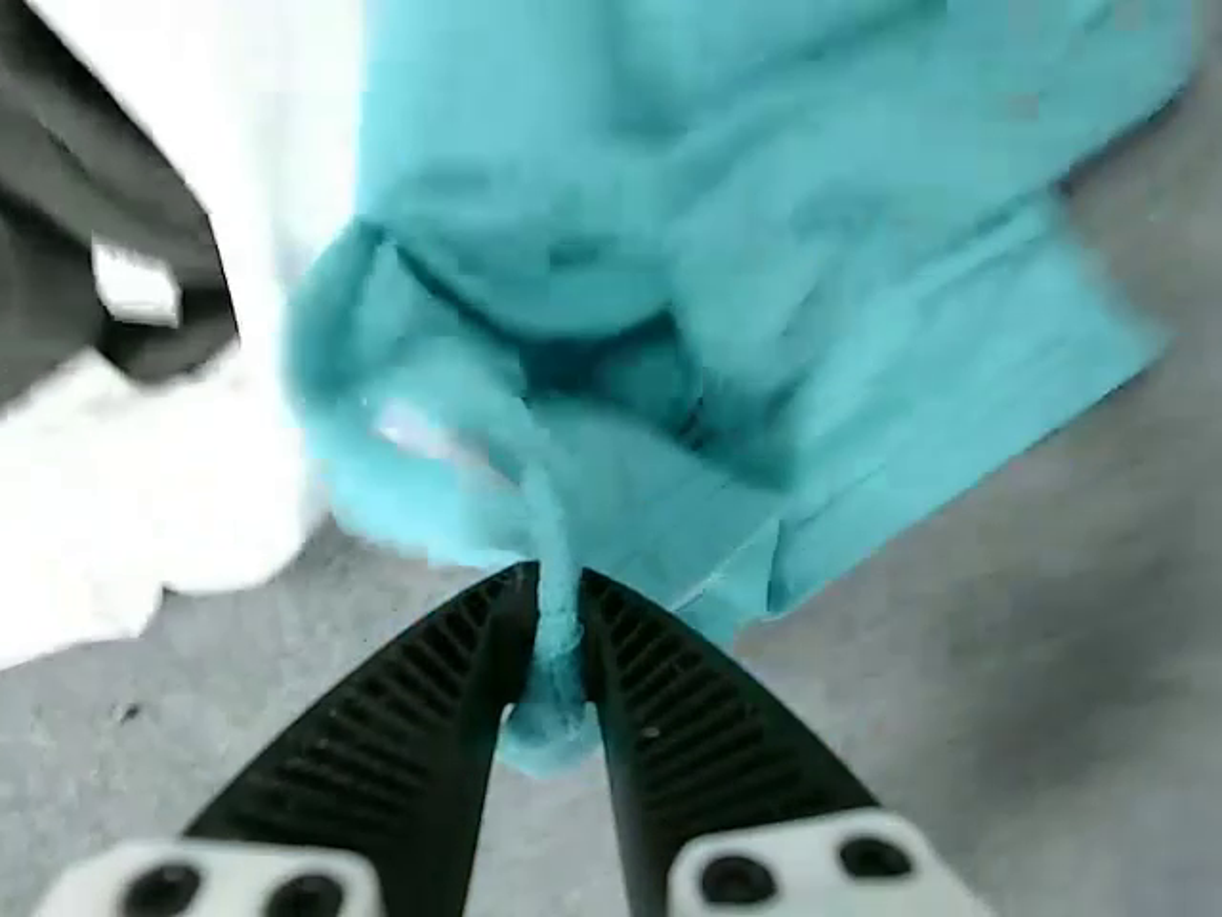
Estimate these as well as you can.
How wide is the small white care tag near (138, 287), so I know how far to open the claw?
Around 20 mm, I'd say.
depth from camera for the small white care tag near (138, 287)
204 mm.
